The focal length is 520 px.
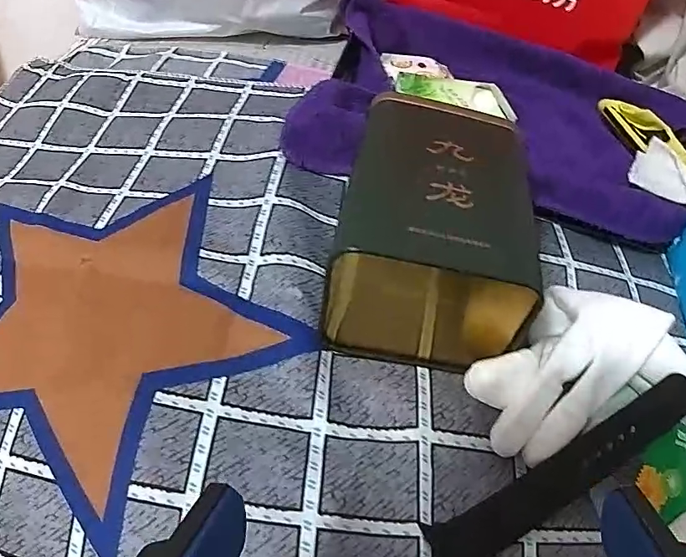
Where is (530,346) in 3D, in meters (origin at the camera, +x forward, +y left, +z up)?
(0.202, -0.078, -0.028)

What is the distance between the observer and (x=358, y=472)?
0.601 feet

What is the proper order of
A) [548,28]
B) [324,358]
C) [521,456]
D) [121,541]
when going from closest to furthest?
[121,541] < [521,456] < [324,358] < [548,28]

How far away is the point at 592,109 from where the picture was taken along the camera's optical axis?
0.401 metres

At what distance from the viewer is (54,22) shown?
1.783 ft

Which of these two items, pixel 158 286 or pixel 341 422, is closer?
pixel 341 422

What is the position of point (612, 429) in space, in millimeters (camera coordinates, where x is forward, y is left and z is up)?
(181, -109, -60)

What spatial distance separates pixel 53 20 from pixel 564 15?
0.608 metres

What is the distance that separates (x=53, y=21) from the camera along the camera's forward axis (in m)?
0.542

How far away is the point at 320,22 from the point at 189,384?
32.5cm

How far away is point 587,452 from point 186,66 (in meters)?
0.367

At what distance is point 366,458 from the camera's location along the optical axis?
18.8 cm

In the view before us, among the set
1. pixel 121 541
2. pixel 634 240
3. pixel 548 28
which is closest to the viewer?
pixel 121 541

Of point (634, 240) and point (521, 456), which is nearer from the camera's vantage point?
point (521, 456)

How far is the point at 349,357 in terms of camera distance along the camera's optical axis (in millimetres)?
218

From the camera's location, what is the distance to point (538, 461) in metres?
0.185

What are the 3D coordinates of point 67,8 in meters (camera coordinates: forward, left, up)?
(0.531, 0.367, 0.358)

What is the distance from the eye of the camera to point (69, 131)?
0.984ft

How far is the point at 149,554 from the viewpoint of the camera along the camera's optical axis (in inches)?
3.14

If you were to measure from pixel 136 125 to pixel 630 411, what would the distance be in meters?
0.324

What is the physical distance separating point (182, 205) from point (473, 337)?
166 mm

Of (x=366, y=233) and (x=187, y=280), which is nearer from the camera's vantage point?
(x=366, y=233)
